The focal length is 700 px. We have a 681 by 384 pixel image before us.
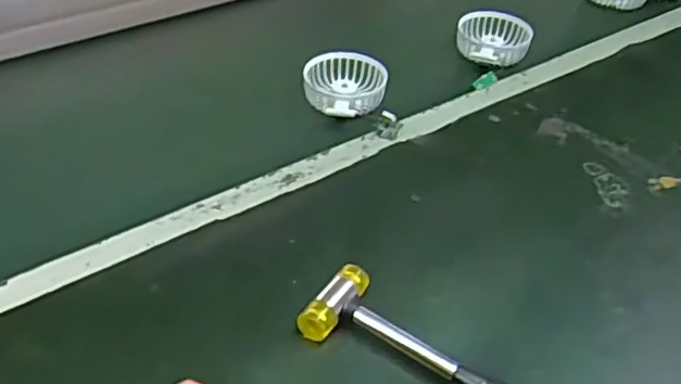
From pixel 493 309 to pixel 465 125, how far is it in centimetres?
23.2

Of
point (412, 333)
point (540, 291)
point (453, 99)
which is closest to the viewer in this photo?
point (412, 333)

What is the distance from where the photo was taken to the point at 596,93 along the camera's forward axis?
764 mm

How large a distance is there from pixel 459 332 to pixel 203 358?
7.22 inches

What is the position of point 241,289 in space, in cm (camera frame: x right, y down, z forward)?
(-7.3, 7.2, 51.9)

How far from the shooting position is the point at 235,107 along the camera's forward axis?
0.701m

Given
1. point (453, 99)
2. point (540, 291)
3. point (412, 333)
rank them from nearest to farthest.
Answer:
point (412, 333) < point (540, 291) < point (453, 99)

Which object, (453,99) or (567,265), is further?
(453,99)

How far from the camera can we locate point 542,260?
557 mm

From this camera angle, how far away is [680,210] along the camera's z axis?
0.631 metres

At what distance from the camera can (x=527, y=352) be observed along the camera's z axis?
1.647 ft

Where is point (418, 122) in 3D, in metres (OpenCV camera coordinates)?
(0.079, -0.071, 0.706)

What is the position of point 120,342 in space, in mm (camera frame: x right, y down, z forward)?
(-151, 103, 479)

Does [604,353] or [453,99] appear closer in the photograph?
[604,353]

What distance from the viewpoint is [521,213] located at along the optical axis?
0.599m

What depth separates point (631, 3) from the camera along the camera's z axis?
94.4cm

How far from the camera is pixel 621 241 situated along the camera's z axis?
0.584 m

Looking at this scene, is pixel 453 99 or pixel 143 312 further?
pixel 453 99

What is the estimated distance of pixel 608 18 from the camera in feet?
3.081

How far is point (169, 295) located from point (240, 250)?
6.6cm

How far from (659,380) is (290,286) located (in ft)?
0.898

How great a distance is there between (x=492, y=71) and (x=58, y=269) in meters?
0.520

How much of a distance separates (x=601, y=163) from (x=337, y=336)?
0.336 metres
